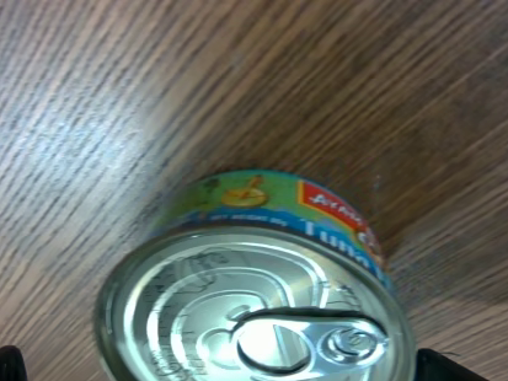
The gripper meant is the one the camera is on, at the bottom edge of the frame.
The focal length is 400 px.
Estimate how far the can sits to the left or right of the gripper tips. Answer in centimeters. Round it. Right by 1 centimetre
